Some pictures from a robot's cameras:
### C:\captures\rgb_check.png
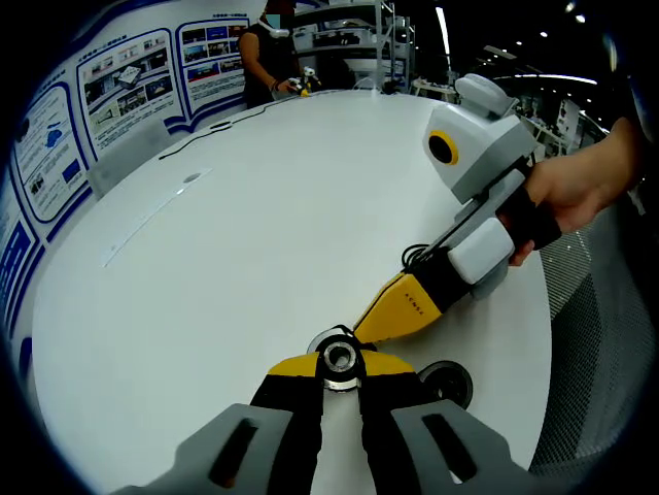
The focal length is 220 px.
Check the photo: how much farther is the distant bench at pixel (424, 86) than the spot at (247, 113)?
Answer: 288.9 cm
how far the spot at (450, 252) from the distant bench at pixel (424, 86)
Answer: 574.0 cm
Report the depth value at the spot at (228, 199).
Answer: 28.5 cm
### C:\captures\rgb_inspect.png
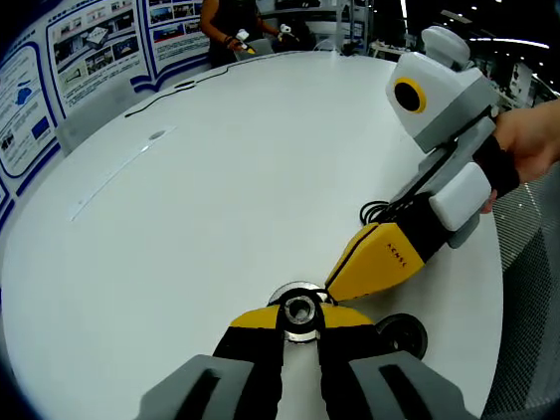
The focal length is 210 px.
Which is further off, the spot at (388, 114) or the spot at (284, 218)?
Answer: The spot at (388, 114)
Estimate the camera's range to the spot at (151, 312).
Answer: 14.1 cm
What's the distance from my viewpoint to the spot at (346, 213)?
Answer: 19.5 cm
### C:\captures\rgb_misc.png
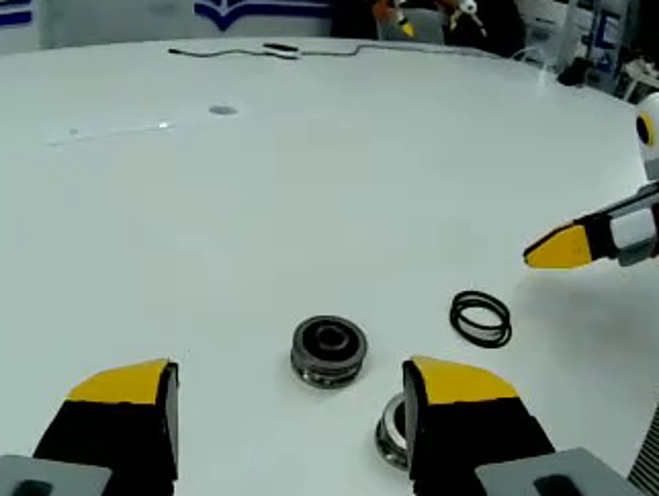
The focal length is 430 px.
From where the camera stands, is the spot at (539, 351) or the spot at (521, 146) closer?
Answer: The spot at (539, 351)
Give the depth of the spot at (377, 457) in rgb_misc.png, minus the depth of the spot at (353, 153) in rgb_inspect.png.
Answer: -5.7 cm
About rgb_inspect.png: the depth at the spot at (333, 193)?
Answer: 21.4 cm
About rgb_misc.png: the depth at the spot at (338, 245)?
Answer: 35.3 cm
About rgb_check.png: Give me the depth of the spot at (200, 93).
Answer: 140.0 cm
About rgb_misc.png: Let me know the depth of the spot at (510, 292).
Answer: 32.9 cm
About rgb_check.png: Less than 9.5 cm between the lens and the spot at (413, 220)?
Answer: No
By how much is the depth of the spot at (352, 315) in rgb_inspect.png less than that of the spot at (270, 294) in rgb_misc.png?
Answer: 20.8 cm
